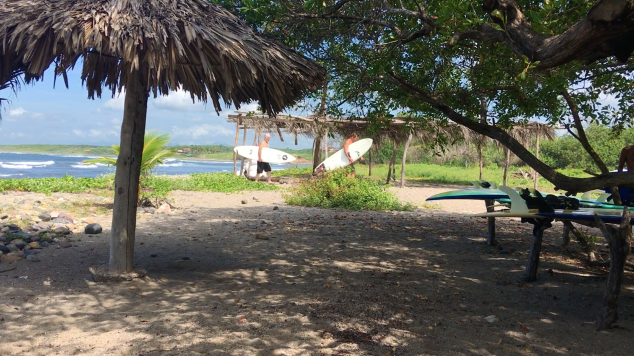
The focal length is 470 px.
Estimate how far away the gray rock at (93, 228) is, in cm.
653.5
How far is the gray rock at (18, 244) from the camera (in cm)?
548.4
